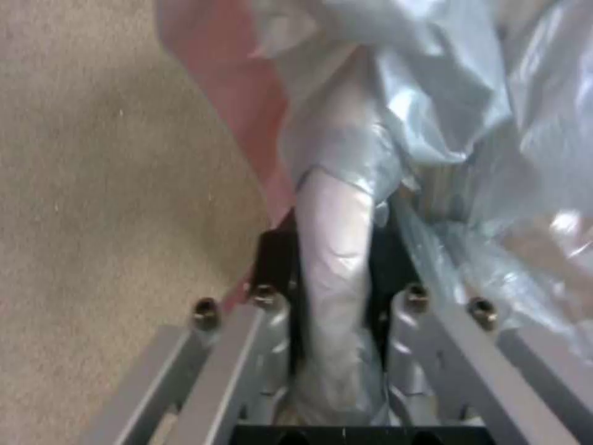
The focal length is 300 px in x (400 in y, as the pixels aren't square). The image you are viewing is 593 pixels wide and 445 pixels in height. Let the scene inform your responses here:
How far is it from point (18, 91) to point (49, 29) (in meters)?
0.055

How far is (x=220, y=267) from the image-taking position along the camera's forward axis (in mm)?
327

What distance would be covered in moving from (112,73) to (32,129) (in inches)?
3.34

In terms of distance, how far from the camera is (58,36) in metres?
0.302

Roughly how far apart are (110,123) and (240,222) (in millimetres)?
153

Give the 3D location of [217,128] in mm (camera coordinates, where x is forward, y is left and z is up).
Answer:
(336, 87, 77)

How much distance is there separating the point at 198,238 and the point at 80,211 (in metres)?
0.116

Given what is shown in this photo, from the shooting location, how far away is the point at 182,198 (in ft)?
1.062

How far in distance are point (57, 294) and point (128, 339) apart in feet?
0.243

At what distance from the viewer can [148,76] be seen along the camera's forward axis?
0.320m

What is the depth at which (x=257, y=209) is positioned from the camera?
1.126 feet

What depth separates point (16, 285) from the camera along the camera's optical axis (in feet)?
0.932

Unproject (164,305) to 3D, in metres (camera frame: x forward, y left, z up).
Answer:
(0.311, 0.135, -0.065)

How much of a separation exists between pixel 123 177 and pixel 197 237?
0.285 ft

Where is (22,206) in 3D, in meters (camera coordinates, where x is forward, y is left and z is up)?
(0.288, 0.263, 0.011)

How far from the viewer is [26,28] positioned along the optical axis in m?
0.296

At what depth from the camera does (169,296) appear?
1.026 feet

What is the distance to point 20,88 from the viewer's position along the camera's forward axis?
0.293 meters
